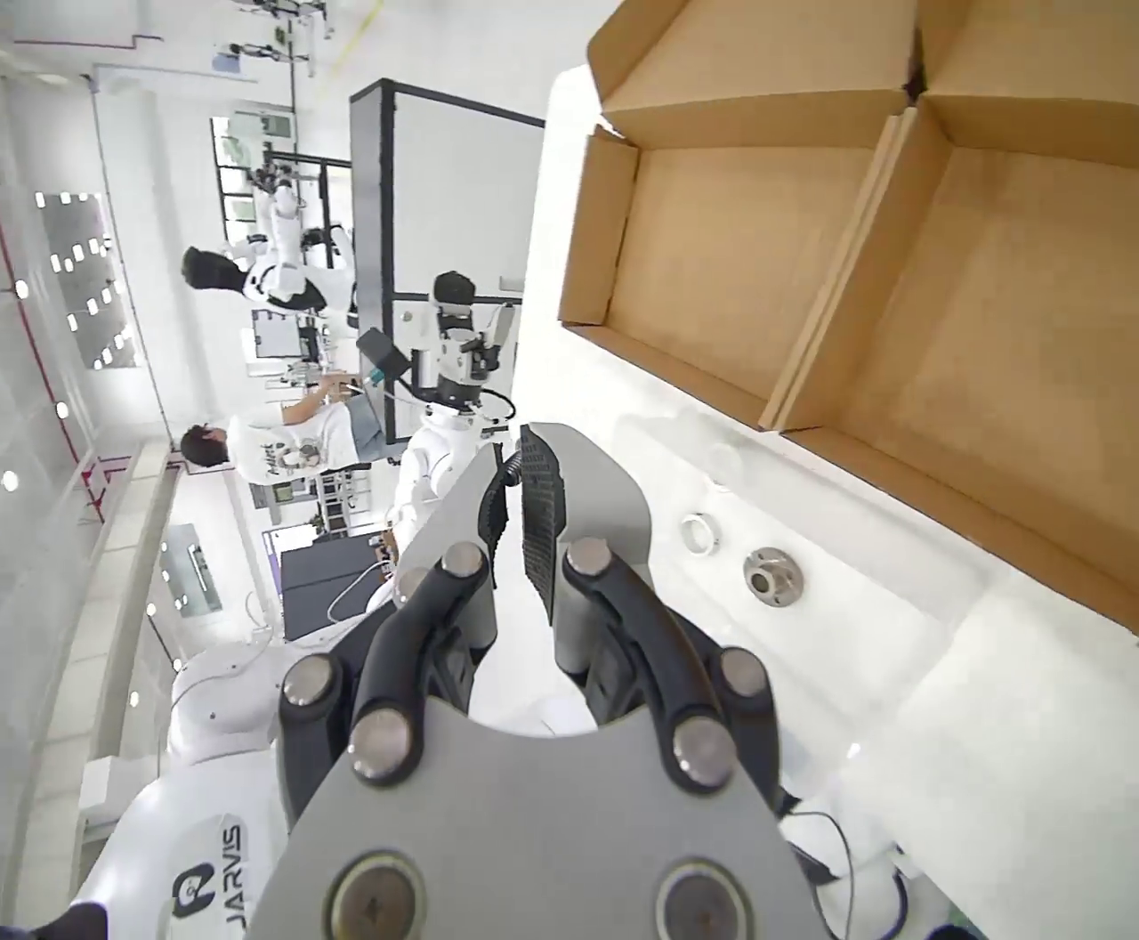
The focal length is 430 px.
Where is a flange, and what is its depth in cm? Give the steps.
Position in the image: (771, 576)
Opposite edges: (755, 595), (792, 558)
Size in pixels = sqrt((792 - 755)**2 + (595 - 558)**2) = 52 px
Real size ~ 5.0 cm
Depth = focal length * real size / size in pixels = 430 * 5.0 / 52 = 41.3 cm
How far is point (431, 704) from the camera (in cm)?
6.5
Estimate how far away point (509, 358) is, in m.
1.137
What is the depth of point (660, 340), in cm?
48.7
